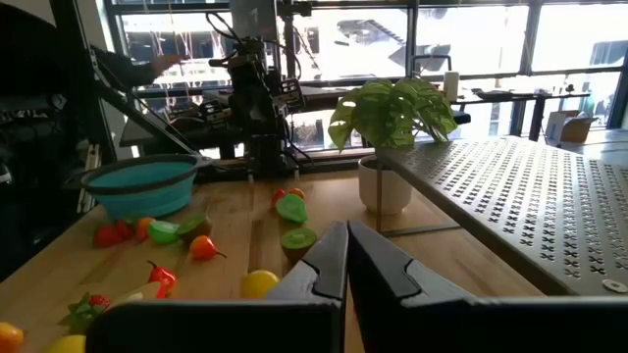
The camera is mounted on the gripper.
In the wrist camera image, the vertical offset of the orange fruit located at x=12, y=334 from the gripper's pointing line is 191 mm down.
The horizontal offset in the image from the tool tip to the orange fruit located at x=12, y=334 is 305 mm left.
Along the gripper's pointing direction, the orange fruit located at x=12, y=334 lies ahead of the fingertips by 132 mm.
